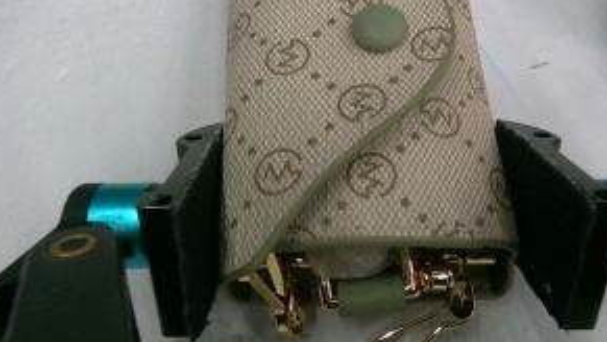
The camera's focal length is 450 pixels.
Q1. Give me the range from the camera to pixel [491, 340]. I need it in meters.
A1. Its depth is about 0.091 meters.

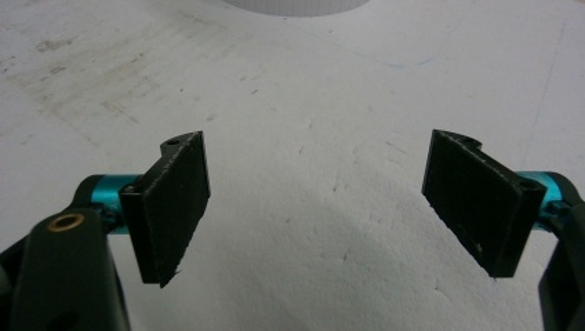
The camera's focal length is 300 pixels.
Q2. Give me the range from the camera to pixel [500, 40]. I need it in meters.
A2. Its depth is about 0.224 meters.

